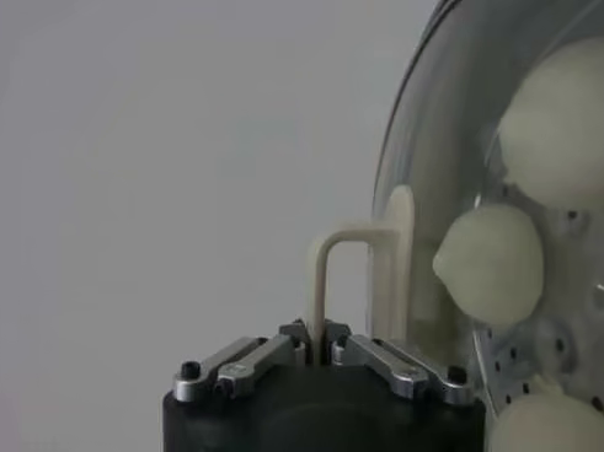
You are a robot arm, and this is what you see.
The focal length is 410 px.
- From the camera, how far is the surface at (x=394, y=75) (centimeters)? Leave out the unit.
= 46.8
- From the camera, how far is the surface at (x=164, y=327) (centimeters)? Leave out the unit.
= 47.8
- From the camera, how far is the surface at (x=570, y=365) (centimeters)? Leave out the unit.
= 22.8
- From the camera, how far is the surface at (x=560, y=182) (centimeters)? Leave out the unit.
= 18.9
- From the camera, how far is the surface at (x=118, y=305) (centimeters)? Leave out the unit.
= 47.3
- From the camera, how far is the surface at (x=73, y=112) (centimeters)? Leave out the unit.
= 45.3
